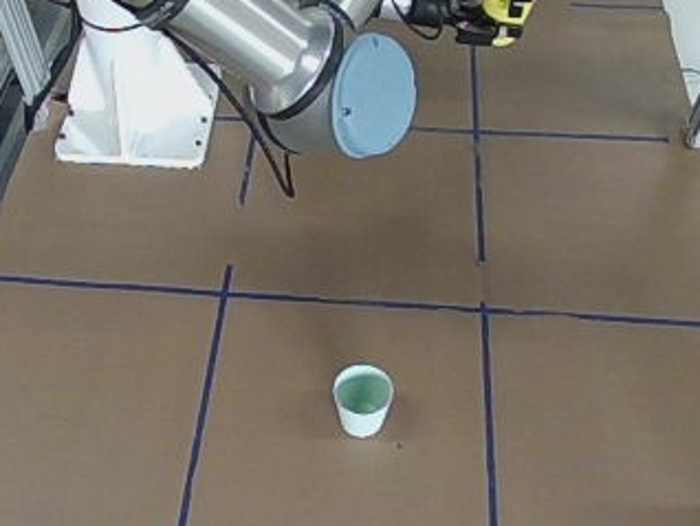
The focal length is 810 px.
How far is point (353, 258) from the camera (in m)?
1.293
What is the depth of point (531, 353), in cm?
119.5
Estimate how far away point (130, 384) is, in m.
1.160
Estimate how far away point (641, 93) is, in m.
1.526
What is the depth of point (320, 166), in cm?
141.1
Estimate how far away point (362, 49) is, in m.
0.766
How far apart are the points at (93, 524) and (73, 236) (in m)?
0.497
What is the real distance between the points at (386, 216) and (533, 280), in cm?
26.2
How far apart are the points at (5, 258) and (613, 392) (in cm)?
94.8
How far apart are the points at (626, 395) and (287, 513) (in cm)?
50.7
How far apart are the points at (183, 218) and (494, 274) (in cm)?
51.2
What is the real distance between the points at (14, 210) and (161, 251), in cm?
27.0
